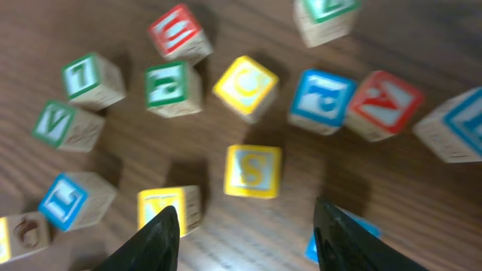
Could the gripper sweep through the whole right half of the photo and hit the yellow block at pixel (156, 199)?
no

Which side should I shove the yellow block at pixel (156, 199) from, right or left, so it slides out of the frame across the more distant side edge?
left

